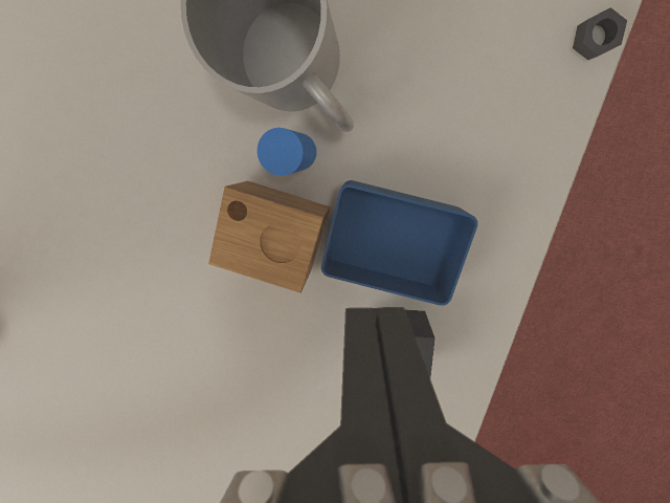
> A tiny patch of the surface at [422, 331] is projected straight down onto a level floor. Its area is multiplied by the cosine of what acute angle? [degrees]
90
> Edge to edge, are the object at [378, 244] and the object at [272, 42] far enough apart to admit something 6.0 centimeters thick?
No.
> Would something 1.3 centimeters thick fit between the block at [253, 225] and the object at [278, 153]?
Yes.
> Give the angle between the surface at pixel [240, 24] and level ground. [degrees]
90
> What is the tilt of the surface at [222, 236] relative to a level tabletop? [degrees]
0
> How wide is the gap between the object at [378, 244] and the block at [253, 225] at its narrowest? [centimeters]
0.6
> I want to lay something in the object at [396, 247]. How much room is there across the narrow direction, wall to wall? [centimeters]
7.0
